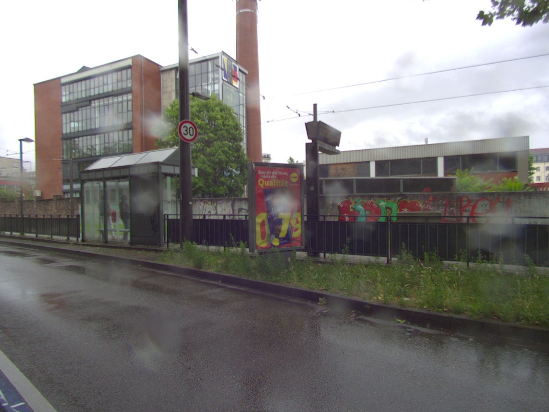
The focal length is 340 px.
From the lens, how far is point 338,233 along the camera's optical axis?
7738 millimetres

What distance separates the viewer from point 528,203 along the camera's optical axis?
50.8 ft

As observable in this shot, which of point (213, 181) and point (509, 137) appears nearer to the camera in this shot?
point (509, 137)

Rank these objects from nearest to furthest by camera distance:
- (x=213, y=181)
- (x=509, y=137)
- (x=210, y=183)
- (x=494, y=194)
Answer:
(x=494, y=194), (x=509, y=137), (x=210, y=183), (x=213, y=181)

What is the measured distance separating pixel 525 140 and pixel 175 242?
799 inches

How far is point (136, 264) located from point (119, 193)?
3.20 meters

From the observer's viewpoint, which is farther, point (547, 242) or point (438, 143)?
point (438, 143)

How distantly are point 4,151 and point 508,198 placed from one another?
31.9m

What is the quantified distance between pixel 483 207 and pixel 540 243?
10.8 metres

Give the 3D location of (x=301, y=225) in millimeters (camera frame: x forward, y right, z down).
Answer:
(7642, 584, 408)

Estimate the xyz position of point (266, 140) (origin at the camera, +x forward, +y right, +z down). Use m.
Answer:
(7.24, -0.19, -1.35)

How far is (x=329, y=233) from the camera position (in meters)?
7.87

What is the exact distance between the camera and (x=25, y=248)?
13627mm

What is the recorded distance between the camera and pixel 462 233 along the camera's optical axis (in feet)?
21.9

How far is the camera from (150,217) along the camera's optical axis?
414 inches

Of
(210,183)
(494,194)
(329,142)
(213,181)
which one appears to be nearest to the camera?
(329,142)

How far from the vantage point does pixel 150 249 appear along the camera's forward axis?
1032 cm

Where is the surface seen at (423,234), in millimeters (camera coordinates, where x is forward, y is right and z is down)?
(7002, 2995, 558)

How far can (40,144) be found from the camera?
44269mm

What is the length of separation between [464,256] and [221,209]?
616 inches

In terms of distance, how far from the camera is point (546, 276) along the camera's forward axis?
558 centimetres

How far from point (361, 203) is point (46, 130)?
44434 millimetres

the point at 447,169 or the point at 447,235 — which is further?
the point at 447,169
